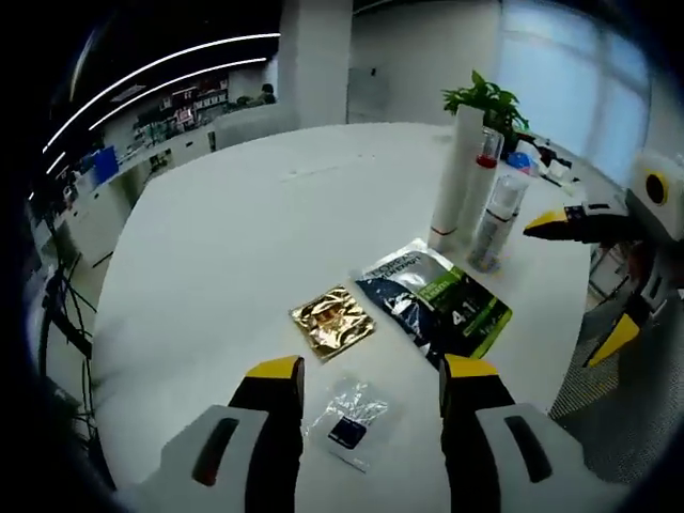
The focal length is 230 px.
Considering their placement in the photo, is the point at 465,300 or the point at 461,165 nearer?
the point at 461,165

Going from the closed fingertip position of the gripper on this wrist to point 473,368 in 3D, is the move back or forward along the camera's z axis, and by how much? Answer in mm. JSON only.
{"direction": "back", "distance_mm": 38}

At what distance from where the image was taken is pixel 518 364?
172 millimetres

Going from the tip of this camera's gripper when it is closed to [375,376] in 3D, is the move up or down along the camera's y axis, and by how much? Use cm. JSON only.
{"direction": "down", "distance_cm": 4.4}

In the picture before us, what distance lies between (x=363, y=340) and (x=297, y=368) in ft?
0.37

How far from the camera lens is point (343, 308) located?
0.722ft

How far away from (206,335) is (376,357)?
0.17m

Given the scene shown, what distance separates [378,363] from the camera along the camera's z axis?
180 mm

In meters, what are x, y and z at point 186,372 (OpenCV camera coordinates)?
(-0.171, 0.105, 0.146)

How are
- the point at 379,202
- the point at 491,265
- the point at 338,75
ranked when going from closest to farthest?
the point at 491,265
the point at 379,202
the point at 338,75

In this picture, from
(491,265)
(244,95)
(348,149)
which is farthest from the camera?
(244,95)

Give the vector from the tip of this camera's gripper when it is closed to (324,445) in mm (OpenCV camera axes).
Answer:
(-27, 85, 1)

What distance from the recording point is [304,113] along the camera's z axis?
2181 millimetres

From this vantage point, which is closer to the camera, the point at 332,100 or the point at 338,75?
the point at 338,75

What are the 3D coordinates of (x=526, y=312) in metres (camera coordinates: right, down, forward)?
(0.198, 0.061, 0.219)

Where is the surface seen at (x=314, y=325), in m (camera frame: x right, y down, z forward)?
(-0.047, 0.059, 0.204)

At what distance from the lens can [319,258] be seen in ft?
0.89

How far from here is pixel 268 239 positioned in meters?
0.29

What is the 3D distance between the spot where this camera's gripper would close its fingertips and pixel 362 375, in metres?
0.06

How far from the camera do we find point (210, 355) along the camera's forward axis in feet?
0.55

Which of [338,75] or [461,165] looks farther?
[338,75]

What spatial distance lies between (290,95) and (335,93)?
565mm

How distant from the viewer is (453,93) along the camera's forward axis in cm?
74.4

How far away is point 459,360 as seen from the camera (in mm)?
95

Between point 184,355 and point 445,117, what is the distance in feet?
9.02

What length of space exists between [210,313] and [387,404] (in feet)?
0.66

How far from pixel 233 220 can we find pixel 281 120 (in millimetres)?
901
